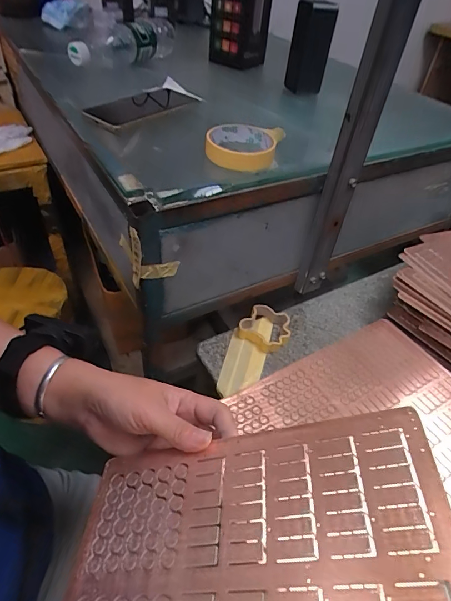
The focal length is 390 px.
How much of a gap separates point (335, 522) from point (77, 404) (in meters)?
0.21

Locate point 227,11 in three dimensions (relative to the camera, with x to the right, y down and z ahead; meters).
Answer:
(0.004, -0.522, 0.705)

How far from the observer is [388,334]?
0.56 metres

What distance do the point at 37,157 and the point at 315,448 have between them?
32.57 inches

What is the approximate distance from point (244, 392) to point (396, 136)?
0.39m

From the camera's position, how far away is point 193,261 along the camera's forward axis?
0.47m

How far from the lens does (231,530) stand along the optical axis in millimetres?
242

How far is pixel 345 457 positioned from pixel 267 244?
332 mm

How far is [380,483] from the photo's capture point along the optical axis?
8.96 inches

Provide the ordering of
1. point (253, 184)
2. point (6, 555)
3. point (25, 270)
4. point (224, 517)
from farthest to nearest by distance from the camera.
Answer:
point (25, 270) → point (253, 184) → point (6, 555) → point (224, 517)

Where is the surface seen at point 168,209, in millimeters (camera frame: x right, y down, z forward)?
(-60, -95, 404)

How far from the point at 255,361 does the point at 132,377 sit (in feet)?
0.86

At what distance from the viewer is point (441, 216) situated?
28.63 inches

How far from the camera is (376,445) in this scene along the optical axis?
9.56 inches

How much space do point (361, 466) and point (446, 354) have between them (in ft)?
1.34

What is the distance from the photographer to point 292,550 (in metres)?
0.22

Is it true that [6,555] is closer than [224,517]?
No

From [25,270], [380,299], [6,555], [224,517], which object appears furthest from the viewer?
[25,270]

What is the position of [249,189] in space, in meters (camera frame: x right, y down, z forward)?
(0.027, -0.126, 0.441)

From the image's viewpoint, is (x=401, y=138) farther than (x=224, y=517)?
Yes

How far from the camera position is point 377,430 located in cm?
24.9

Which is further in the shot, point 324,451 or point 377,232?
point 377,232

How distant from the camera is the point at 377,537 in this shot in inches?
8.20
